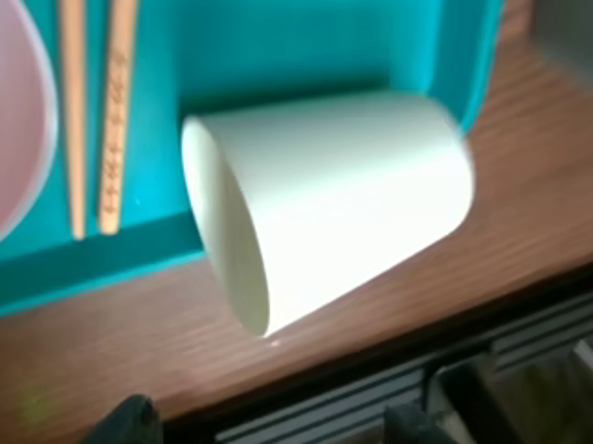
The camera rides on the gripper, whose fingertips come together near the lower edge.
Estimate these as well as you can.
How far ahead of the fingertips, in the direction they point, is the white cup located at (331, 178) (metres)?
around 0.087 m

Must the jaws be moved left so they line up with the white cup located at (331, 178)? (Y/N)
N

